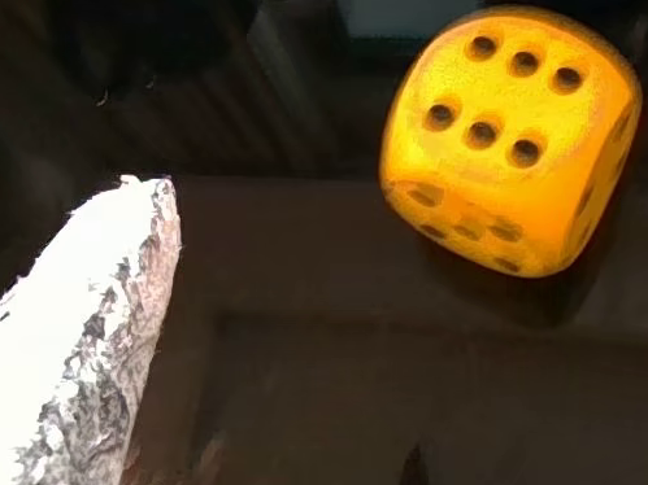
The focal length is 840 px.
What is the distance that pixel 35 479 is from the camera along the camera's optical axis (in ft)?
0.257

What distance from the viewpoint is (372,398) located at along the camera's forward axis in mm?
227

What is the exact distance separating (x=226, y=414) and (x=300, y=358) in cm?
2.6

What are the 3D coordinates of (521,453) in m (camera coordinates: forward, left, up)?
(0.209, -0.051, -0.054)

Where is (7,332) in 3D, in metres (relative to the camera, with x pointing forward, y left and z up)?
(0.091, 0.033, -0.010)

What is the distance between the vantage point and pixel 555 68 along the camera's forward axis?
201 mm

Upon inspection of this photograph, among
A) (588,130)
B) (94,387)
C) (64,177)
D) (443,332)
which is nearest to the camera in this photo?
(94,387)

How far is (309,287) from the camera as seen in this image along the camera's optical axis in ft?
0.809

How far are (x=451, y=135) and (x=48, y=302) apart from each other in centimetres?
12.7

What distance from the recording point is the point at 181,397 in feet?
0.801

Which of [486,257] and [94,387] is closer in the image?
[94,387]

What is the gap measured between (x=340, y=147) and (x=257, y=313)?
5.9 centimetres

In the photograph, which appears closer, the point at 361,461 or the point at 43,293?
the point at 43,293

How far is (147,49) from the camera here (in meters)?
0.304

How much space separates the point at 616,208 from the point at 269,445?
0.386 feet

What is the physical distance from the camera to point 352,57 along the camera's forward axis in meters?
0.277

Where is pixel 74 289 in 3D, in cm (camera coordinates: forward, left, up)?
(9.7, 2.8, -0.5)

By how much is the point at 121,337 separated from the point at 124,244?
1.2 cm

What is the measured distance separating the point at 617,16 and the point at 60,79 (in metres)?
0.194

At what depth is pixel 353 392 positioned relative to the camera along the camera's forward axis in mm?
229

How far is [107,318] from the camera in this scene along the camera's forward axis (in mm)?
97

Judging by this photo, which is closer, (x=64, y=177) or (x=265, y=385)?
(x=265, y=385)

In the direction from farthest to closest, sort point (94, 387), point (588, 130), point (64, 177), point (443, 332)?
1. point (64, 177)
2. point (443, 332)
3. point (588, 130)
4. point (94, 387)
